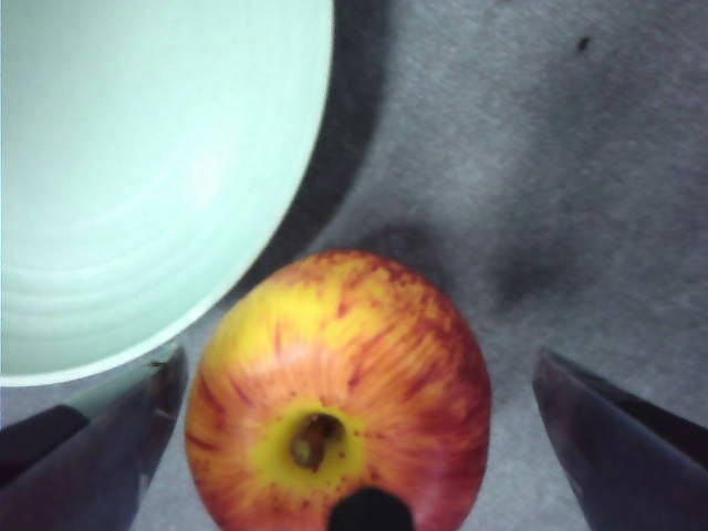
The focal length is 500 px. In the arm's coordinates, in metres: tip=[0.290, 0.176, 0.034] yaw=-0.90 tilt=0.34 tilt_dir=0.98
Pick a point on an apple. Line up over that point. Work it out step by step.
Apple: at (337, 386)
Going straight down, the gripper lands at: (362, 360)
Error right in the picture ≈ -0.001 m
Error up in the picture ≈ 0.005 m, ignoring height (the point only appears below the landing spot because of the viewpoint)
Picture right, in the arm's axes = (cos(yaw), sin(yaw)) = (cos(-0.90), sin(-0.90)) = (0.622, -0.783)
Picture up, in the arm's axes = (-sin(yaw), cos(yaw)) = (0.783, 0.622)
Move = error right * picture right + error up * picture up = -0.001 * (0.622, -0.783) + 0.005 * (0.783, 0.622) = (0.003, 0.004) m
New position = tip + move = (0.290, 0.176) + (0.003, 0.004) = (0.293, 0.180) m
Length of the move = sqrt(0.003^2 + 0.004^2) = 0.005 m
Already lined up (within 0.02 m)? 0.005 < 0.02, so yes
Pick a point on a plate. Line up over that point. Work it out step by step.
Plate: at (132, 167)
Going straight down, the gripper lands at: (362, 360)
Error right in the picture ≈ -0.078 m
Error up in the picture ≈ 0.054 m
Picture right, in the arm's axes = (cos(yaw), sin(yaw)) = (cos(-0.90), sin(-0.90)) = (0.622, -0.783)
Picture up, in the arm's axes = (-sin(yaw), cos(yaw)) = (0.783, 0.622)
Move = error right * picture right + error up * picture up = -0.078 * (0.622, -0.783) + 0.054 * (0.783, 0.622) = (-0.006, 0.095) m
New position = tip + move = (0.290, 0.176) + (-0.006, 0.095) = (0.284, 0.271) m
Length of the move = sqrt((-0.006)^2 + 0.095^2) = 0.095 m
Already lined up (within 0.02 m)? 0.095 >= 0.02, so no
